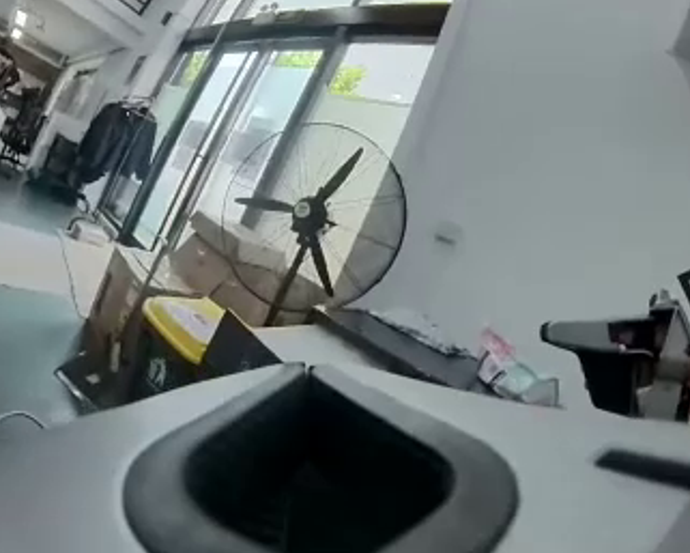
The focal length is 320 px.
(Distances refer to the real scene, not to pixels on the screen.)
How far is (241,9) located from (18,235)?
3.231m

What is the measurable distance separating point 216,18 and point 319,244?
3800 mm

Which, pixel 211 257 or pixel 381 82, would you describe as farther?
pixel 381 82

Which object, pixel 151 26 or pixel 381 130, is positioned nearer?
pixel 381 130

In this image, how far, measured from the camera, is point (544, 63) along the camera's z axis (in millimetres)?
1196

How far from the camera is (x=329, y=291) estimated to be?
122.0 cm

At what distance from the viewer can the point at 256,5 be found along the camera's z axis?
2706mm

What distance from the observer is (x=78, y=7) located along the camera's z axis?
2.375 metres

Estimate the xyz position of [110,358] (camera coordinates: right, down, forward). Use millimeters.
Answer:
(-976, 390, 1188)

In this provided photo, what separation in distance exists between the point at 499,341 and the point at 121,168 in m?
3.295

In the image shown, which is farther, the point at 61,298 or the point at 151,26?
the point at 151,26

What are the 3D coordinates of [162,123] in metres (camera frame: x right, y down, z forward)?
(-1.981, -1.610, 2.903)

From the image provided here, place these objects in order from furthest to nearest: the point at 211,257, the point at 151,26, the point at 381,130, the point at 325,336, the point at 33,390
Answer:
the point at 151,26
the point at 381,130
the point at 211,257
the point at 33,390
the point at 325,336

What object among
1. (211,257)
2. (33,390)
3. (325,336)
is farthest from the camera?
(211,257)

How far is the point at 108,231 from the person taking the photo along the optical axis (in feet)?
9.283

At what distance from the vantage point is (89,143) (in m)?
2.404

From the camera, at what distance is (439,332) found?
956 mm

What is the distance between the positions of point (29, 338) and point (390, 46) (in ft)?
9.240

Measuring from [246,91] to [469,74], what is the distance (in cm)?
200.6

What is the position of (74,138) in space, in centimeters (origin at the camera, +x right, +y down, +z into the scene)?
(-315.5, -148.8, 277.2)

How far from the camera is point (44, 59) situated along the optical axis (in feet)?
9.611

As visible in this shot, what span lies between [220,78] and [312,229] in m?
2.558

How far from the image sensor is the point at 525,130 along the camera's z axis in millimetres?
1227
